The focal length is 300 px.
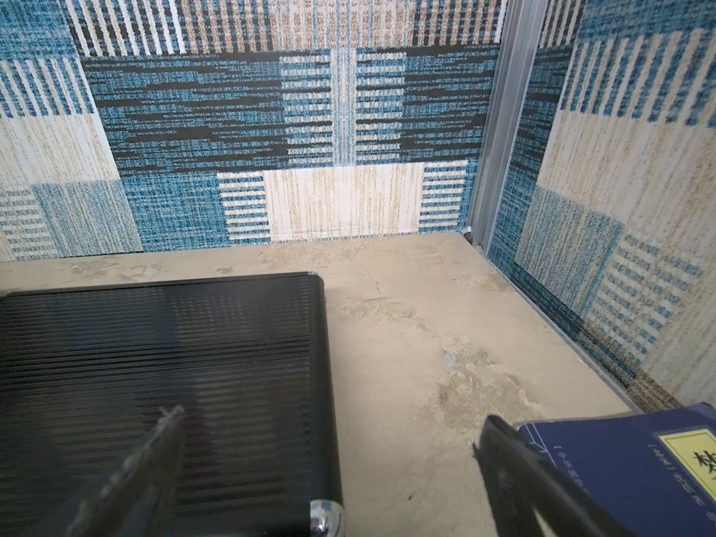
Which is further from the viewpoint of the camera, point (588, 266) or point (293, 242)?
point (293, 242)

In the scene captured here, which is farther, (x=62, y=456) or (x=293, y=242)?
(x=293, y=242)

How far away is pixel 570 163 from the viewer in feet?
1.148

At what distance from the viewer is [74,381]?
0.192 m

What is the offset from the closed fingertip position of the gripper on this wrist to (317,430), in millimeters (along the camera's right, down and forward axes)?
(-17, 39, 83)

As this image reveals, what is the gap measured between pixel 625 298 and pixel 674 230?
7.2 centimetres

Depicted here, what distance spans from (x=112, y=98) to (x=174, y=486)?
49.3 cm

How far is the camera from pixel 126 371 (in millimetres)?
201

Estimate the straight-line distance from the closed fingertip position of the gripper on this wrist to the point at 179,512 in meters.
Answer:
0.106

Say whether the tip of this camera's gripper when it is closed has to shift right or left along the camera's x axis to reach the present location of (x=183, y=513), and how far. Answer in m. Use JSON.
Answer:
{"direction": "left", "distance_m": 0.076}

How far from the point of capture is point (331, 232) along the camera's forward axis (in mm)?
520

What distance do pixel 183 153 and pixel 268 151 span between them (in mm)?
125

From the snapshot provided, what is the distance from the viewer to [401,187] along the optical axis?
1.658 ft

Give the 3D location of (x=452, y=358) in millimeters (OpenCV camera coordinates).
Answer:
(88, 80, 296)

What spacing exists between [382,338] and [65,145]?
1.651 feet

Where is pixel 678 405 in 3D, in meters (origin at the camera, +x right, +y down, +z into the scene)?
(0.261, 0.104, 0.270)

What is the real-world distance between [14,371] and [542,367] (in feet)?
1.390

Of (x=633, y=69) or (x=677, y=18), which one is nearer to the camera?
(x=677, y=18)

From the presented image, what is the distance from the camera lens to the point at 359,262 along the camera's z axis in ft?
1.447

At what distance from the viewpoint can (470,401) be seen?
26.0cm

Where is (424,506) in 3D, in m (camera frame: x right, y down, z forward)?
(0.041, 0.142, 0.197)

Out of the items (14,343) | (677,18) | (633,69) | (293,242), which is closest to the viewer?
(14,343)

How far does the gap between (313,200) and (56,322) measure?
1.138ft

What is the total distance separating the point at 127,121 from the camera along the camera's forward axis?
39.5 cm

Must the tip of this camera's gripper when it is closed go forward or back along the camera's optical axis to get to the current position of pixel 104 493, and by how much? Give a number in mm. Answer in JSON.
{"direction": "back", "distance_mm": 35}

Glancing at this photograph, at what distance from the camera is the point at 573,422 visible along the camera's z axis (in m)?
0.241

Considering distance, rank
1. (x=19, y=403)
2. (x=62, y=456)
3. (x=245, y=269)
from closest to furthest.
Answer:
(x=62, y=456) < (x=19, y=403) < (x=245, y=269)
